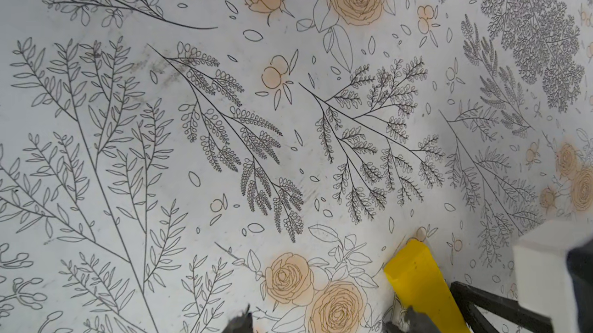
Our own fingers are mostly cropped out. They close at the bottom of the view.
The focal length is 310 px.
Q: How much reach is still needed along the approach axis to get level with the yellow block at pixel (412,271)?
A: Approx. 7.9 centimeters.
Q: Identify whether the yellow block at pixel (412,271) is left or right of the gripper in the image.
A: My answer: right.
